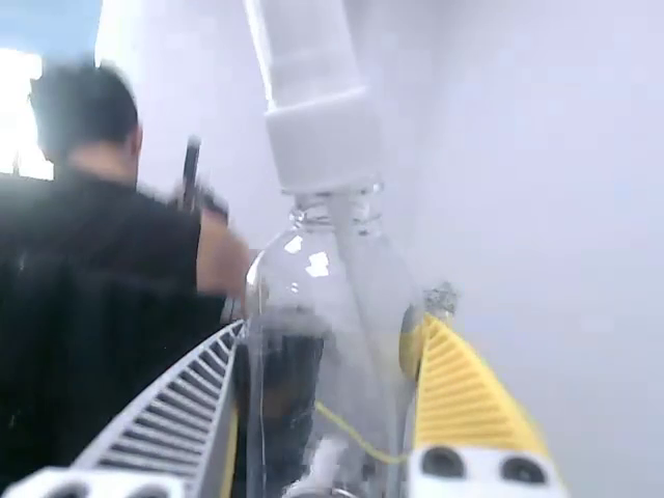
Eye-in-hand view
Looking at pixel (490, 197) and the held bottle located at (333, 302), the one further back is pixel (490, 197).
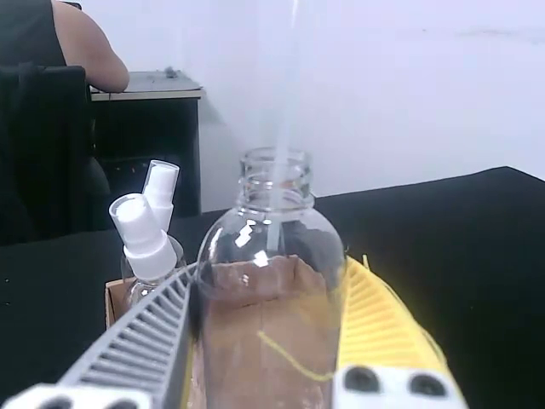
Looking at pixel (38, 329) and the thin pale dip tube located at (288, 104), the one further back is the thin pale dip tube located at (288, 104).
